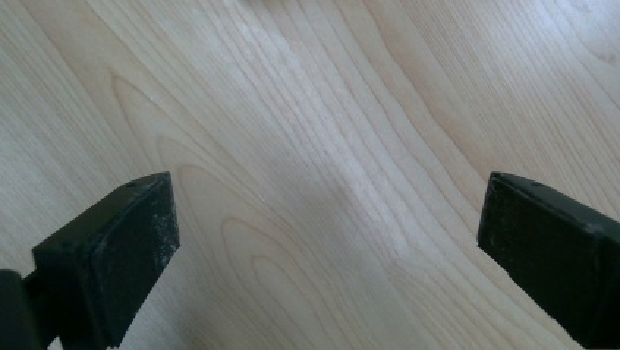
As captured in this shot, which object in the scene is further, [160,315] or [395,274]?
[395,274]

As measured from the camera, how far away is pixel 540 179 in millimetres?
174

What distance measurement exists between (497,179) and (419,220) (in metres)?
0.080

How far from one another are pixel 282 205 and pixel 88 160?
0.083 metres

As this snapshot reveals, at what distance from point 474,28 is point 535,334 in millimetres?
170

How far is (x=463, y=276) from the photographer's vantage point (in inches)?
6.53

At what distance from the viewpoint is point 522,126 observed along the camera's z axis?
0.171m

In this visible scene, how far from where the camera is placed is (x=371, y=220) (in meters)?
0.156

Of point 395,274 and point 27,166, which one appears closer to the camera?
point 27,166

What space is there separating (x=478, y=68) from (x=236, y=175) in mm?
135

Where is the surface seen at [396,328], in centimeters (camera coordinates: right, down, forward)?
(4.3, 7.7, 15.9)

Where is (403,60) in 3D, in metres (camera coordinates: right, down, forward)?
(0.047, -0.057, 0.158)

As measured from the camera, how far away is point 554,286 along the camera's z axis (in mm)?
70

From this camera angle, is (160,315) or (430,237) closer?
(160,315)

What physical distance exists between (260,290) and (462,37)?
16.2cm

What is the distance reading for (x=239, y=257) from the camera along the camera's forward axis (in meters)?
0.144

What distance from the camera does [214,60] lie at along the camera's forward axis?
141 mm

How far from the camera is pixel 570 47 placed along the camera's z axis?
0.176 metres

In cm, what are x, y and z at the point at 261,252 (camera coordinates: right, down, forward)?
(-2.2, 3.6, 14.6)

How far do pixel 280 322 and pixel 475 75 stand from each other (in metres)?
0.158

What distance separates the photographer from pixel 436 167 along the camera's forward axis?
0.532ft
